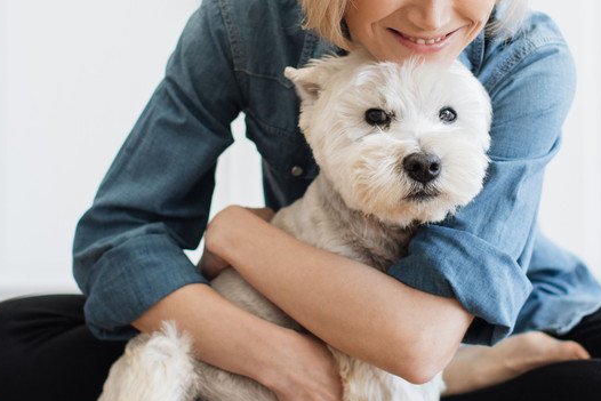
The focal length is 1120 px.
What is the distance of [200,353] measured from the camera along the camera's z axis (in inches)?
57.3

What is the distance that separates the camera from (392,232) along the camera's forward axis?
57.7 inches

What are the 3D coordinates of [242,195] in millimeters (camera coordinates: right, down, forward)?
(-158, -14, 3108)

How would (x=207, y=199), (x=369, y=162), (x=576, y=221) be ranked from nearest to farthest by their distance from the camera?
(x=369, y=162)
(x=207, y=199)
(x=576, y=221)

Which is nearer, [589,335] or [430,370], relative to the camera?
[430,370]

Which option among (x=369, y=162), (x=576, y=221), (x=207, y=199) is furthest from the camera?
(x=576, y=221)

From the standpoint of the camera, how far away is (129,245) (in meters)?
1.49

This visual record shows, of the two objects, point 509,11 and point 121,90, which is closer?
point 509,11

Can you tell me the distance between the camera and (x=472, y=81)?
1.42 meters

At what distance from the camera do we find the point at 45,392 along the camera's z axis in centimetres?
167

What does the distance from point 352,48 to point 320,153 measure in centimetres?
15

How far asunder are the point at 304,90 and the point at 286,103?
0.14 m

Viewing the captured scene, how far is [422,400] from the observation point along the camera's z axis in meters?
1.46

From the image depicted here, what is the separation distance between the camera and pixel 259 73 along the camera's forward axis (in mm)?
1602

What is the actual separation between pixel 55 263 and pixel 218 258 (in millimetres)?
1688

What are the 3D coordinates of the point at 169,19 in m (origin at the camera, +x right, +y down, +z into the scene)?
(-0.36, -0.50, 3.12)

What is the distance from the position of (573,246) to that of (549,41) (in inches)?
64.1

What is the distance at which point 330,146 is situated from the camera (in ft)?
4.56

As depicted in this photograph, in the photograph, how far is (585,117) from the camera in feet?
10.1

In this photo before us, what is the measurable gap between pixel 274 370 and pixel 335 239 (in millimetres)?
184

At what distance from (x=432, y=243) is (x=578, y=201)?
180 centimetres

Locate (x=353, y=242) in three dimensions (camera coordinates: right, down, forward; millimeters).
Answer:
(69, 55, 1463)

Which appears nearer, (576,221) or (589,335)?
(589,335)
